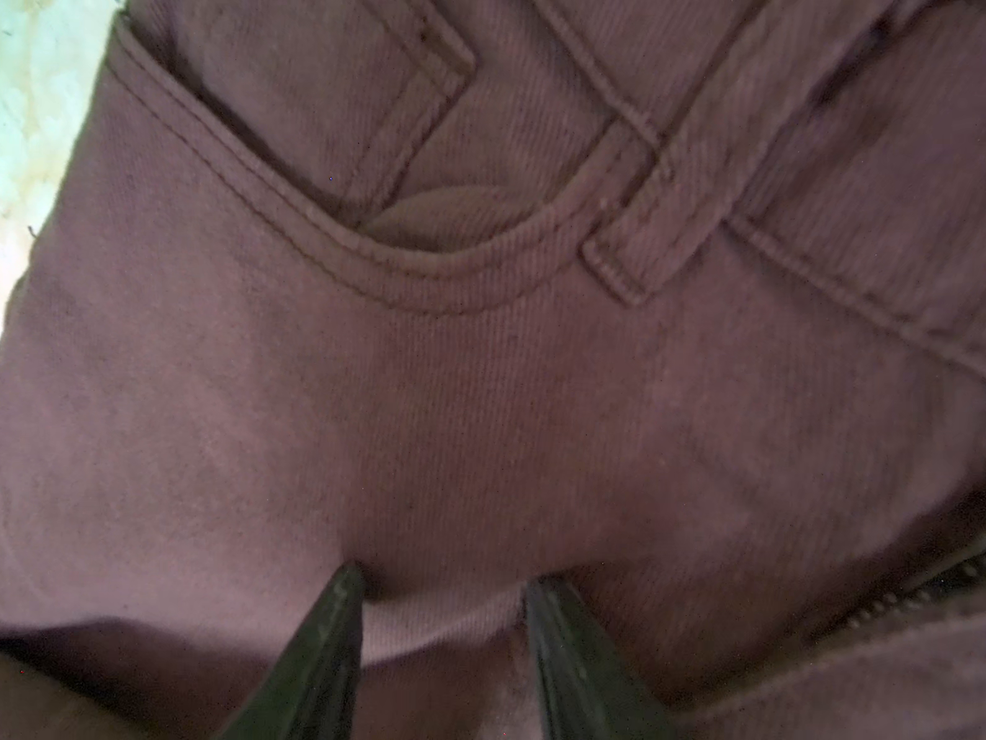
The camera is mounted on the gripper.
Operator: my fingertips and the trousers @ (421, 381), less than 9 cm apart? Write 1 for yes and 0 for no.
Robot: 1
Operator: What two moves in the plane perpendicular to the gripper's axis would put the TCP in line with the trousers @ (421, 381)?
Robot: 0.5 cm to the left / 4.1 cm up
